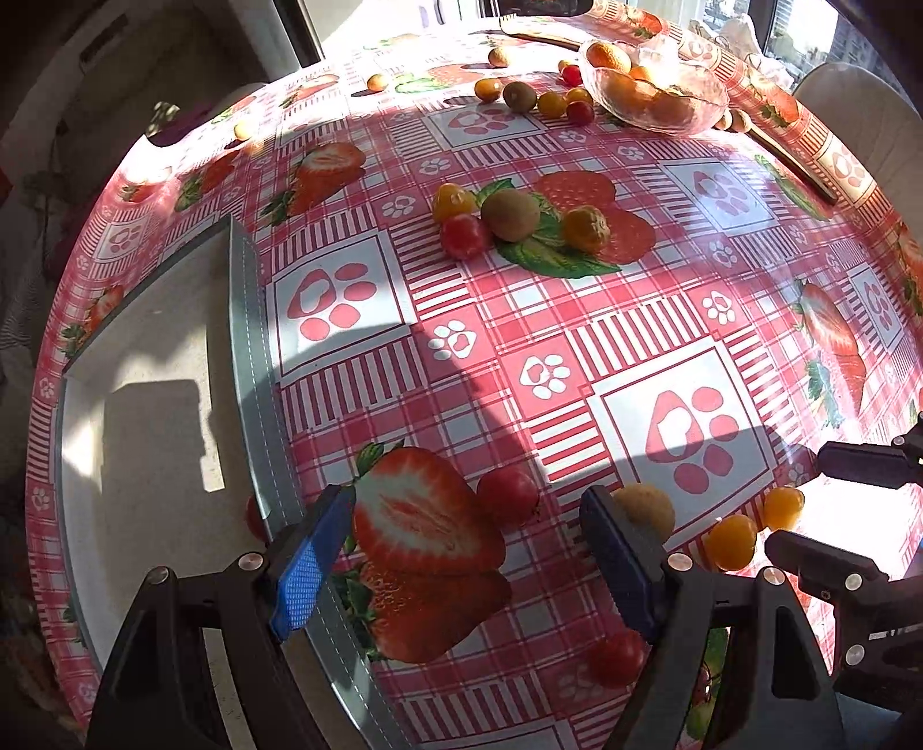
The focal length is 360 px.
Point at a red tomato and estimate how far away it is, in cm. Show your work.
Position in the image: (507, 493)
Opposite edges: (485, 510), (533, 482)
Size in the image = √((533 - 485)² + (510 - 482)²) = 56 px
Physical size ≈ 1.9 cm
Distance = focal length × physical size / size in the image = 360 × 1.9 / 56 = 12.2 cm
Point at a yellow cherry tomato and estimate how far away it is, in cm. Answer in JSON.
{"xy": [450, 201], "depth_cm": 15.5}
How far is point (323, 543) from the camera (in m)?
0.088
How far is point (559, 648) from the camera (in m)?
0.105
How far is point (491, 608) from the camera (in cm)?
11.3
